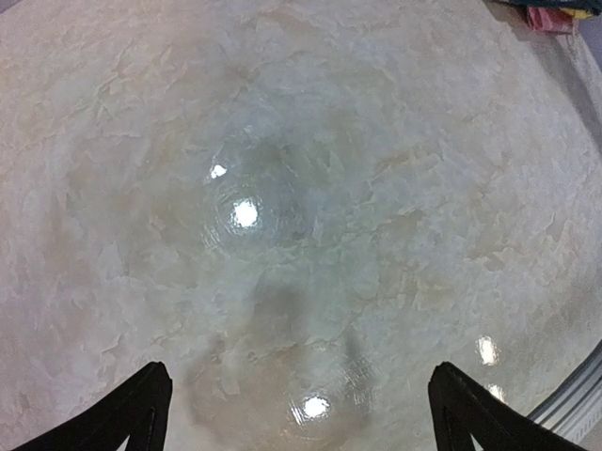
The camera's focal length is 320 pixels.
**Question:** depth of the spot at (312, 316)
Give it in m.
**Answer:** 0.24 meters

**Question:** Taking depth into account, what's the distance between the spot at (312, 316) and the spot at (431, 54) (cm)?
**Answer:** 28 centimeters

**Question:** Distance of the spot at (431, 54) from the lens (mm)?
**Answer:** 287 millimeters

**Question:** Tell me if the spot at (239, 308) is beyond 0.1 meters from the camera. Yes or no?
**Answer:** yes

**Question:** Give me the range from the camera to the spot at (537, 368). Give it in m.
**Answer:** 0.27 meters

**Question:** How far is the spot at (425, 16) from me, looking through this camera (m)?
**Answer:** 0.29 meters

